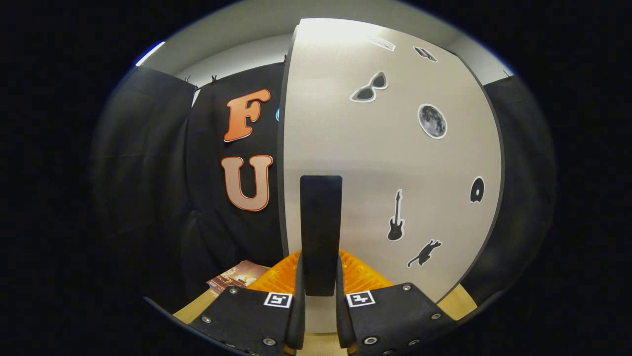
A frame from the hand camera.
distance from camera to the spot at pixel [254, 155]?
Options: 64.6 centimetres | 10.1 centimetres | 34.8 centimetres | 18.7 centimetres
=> 64.6 centimetres
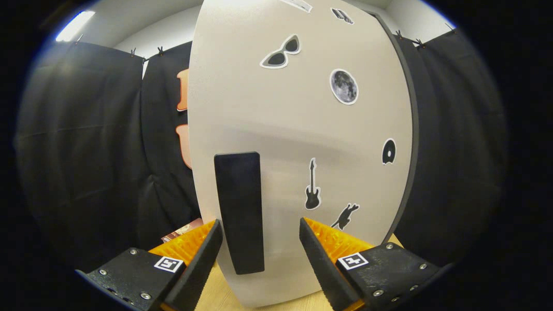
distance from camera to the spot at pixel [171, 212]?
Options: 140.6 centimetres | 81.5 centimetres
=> 81.5 centimetres
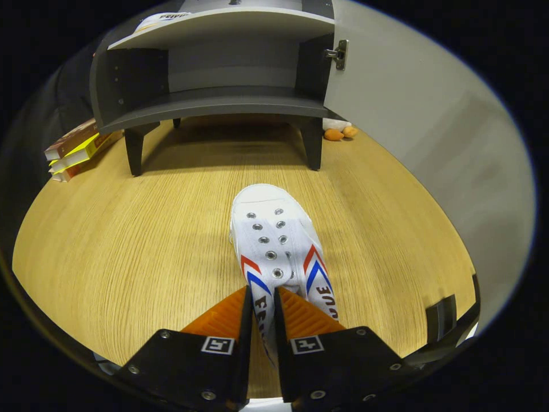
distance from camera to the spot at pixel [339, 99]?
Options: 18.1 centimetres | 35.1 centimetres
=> 18.1 centimetres
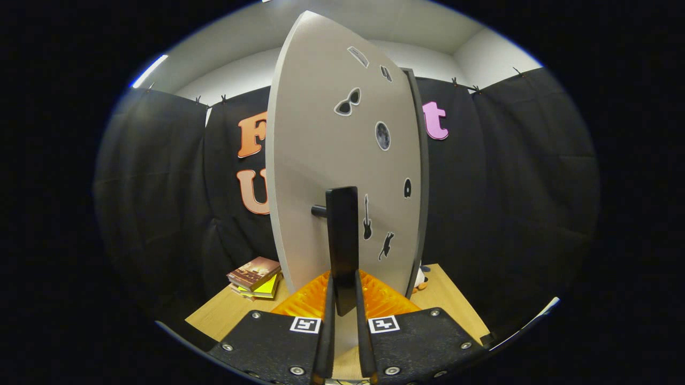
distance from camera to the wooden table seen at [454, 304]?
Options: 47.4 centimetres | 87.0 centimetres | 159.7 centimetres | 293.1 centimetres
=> 47.4 centimetres
